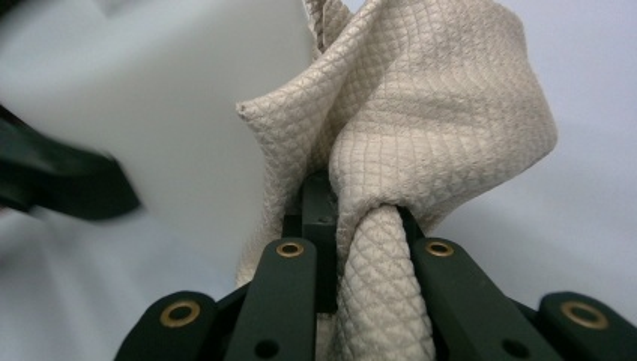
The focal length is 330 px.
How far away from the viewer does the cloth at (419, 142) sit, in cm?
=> The cloth at (419, 142) sits about 8.6 centimetres away.
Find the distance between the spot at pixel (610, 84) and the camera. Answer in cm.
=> That's 15.8 centimetres.
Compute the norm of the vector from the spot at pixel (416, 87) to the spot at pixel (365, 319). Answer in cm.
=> 6.0 centimetres
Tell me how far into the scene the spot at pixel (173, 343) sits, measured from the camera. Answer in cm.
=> Roughly 5.2 centimetres from the viewpoint.
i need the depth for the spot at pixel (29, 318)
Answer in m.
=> It's about 0.184 metres away.
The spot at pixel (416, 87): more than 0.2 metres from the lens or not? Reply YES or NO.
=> NO
